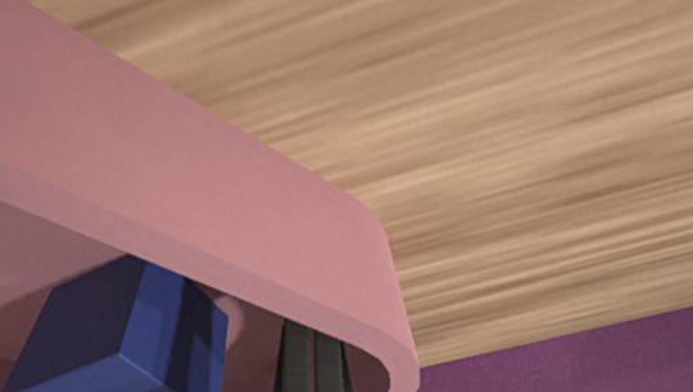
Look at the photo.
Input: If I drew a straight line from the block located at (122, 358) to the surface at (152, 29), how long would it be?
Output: about 81 millimeters
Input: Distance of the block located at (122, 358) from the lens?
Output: about 112 millimeters
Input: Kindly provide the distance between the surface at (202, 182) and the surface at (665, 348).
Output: about 1888 millimeters
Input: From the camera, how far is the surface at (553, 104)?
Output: about 136 millimeters
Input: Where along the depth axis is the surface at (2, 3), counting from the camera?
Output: about 100 millimeters
